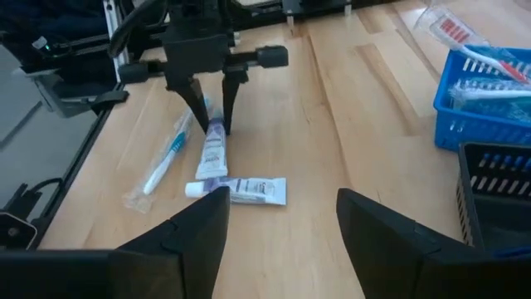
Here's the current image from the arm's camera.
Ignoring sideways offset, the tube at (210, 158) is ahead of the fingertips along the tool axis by 18 centimeters.
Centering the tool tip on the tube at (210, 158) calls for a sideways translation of 7 centimeters to the left.
